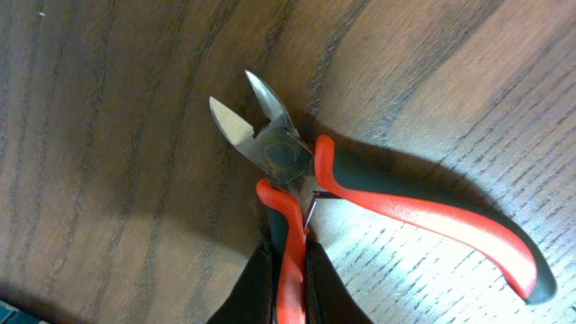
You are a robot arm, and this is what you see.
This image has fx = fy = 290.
Prompt: what depth is the spot at pixel (457, 45) at
[a] 108 millimeters
[b] 48 millimeters
[c] 161 millimeters
[d] 72 millimeters
Response: d

Prompt: what depth is the spot at pixel (515, 199) at
[a] 26 millimeters
[b] 48 millimeters
[c] 15 millimeters
[d] 86 millimeters
Response: d

Prompt: what depth is the spot at pixel (360, 188) at
[a] 138 millimeters
[b] 45 millimeters
[c] 79 millimeters
[d] 25 millimeters
Response: c

Prompt: what depth is the spot at pixel (77, 261) at
[a] 248 millimeters
[b] 102 millimeters
[c] 159 millimeters
[d] 65 millimeters
Response: b

